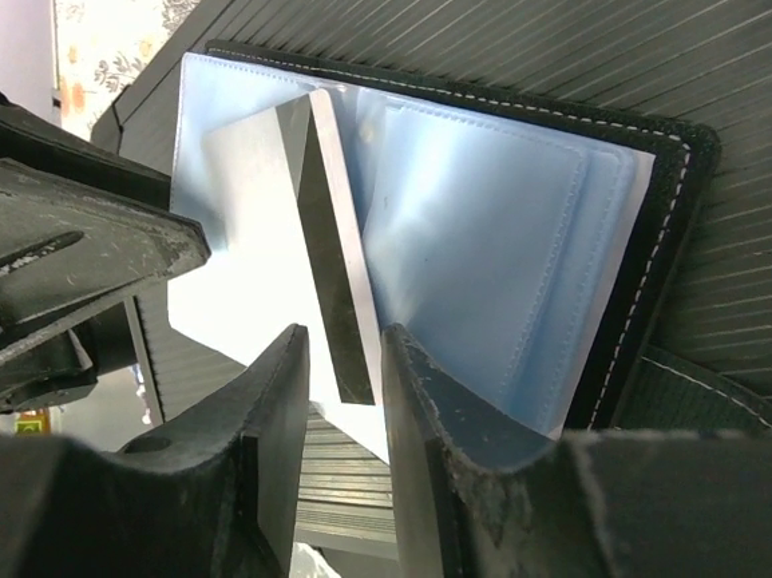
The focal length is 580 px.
lateral correction for the card holder at column 683, row 143 = Right
